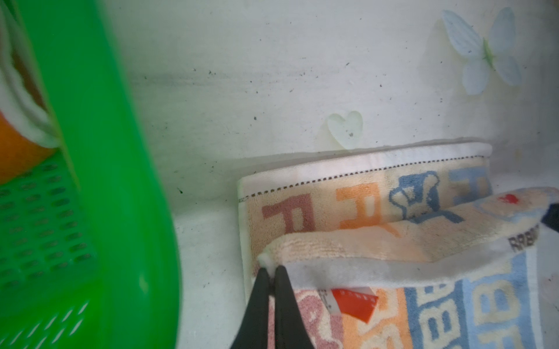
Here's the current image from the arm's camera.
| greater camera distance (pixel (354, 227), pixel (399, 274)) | pixel (354, 227) |
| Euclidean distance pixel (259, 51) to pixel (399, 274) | 17.3 centimeters |
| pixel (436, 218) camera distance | 15.5 centimeters |
